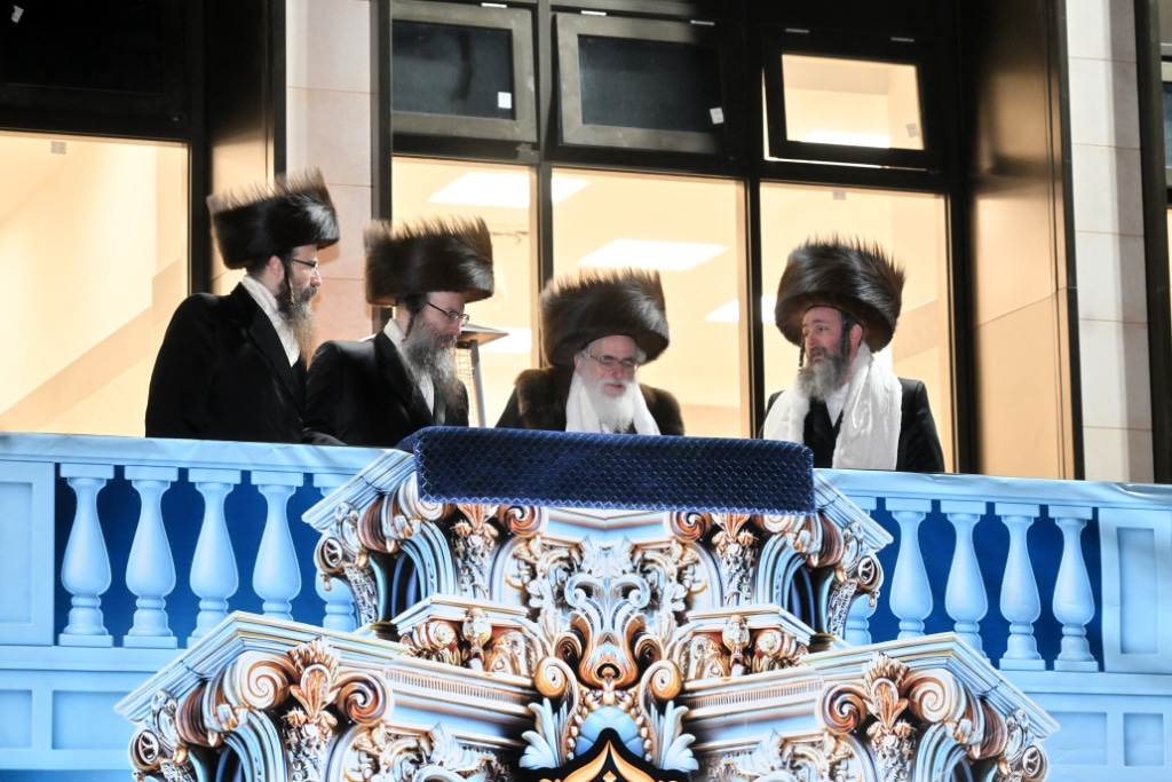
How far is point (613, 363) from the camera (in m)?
11.325
